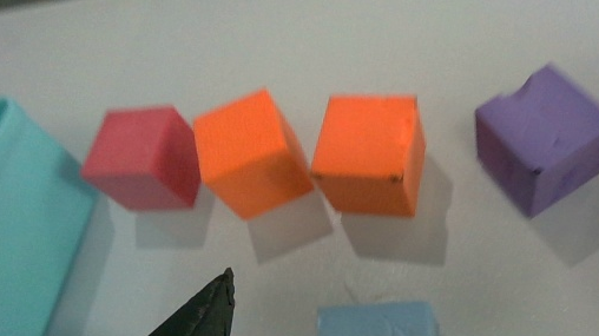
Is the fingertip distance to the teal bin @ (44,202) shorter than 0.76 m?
Yes.

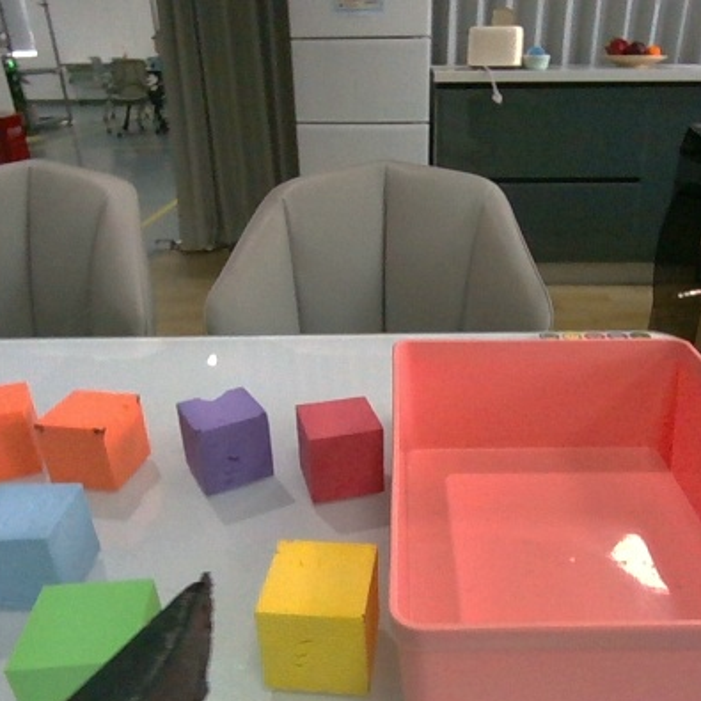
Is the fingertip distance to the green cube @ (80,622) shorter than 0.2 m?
No.

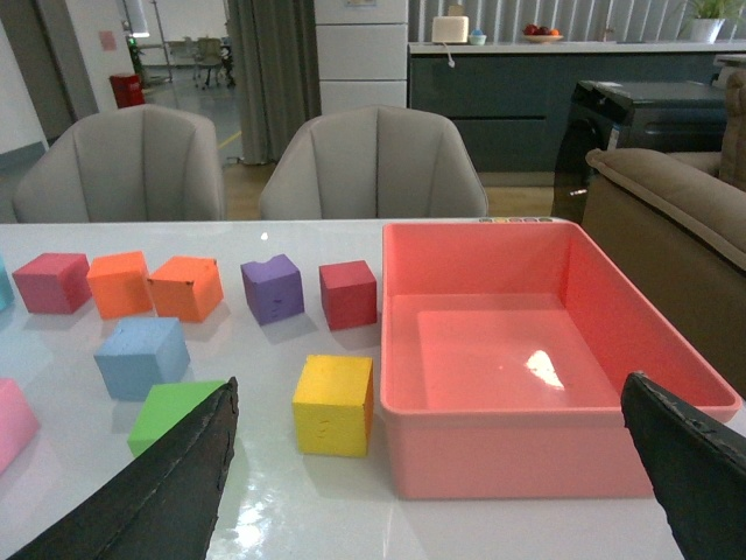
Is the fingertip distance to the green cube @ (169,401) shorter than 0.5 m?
Yes.

